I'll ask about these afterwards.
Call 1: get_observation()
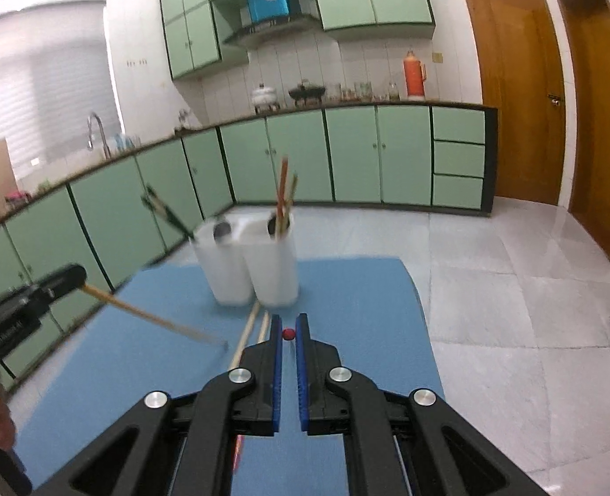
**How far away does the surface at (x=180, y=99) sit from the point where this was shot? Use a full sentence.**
The surface at (x=180, y=99) has a depth from the camera of 221.9 cm.

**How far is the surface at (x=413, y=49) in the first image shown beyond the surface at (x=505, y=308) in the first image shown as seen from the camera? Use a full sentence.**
The distance from the camera to the surface at (x=413, y=49) in the first image shown minus the distance to the surface at (x=505, y=308) in the first image shown comes out to 72.2 cm.

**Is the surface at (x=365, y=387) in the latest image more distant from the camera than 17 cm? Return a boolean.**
False

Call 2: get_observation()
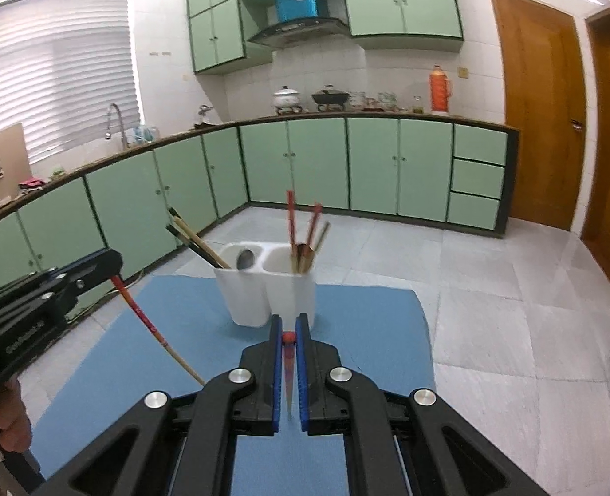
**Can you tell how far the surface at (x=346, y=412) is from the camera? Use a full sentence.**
The camera sees the surface at (x=346, y=412) at a depth of 6.8 cm.

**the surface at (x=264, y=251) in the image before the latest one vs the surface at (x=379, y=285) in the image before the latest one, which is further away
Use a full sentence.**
From the camera's viewpoint, the farther of the surface at (x=264, y=251) in the image before the latest one and the surface at (x=379, y=285) in the image before the latest one is the surface at (x=379, y=285) in the image before the latest one.

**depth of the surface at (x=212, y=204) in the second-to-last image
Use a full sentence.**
The distance from the camera to the surface at (x=212, y=204) in the second-to-last image is 213.4 cm.

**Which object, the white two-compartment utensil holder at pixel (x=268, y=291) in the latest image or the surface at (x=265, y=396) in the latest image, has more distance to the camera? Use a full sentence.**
Of the white two-compartment utensil holder at pixel (x=268, y=291) in the latest image and the surface at (x=265, y=396) in the latest image, the more distant from the viewpoint is the white two-compartment utensil holder at pixel (x=268, y=291) in the latest image.

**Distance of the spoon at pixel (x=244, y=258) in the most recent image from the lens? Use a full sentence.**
The image puts the spoon at pixel (x=244, y=258) in the most recent image at a depth of 36.0 cm.

